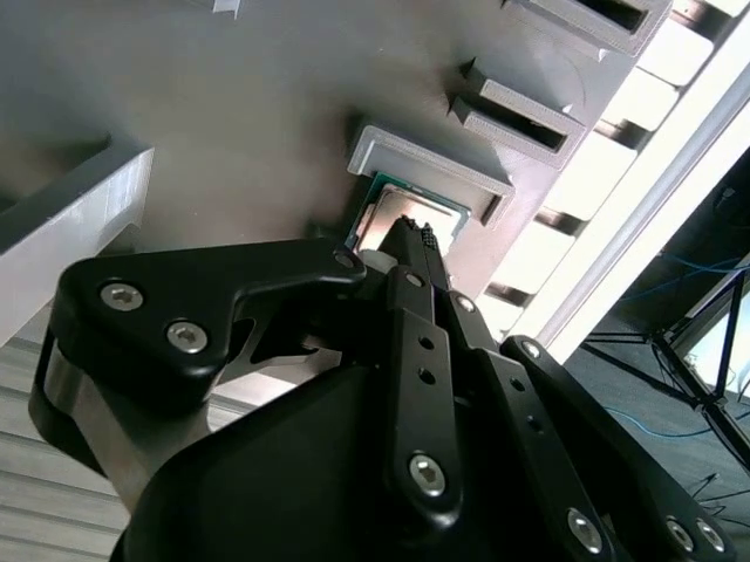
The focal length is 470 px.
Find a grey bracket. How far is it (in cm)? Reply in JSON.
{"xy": [381, 151], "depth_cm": 15.5}
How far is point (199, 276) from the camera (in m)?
0.086
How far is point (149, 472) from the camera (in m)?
0.063
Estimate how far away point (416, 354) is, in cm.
8.9
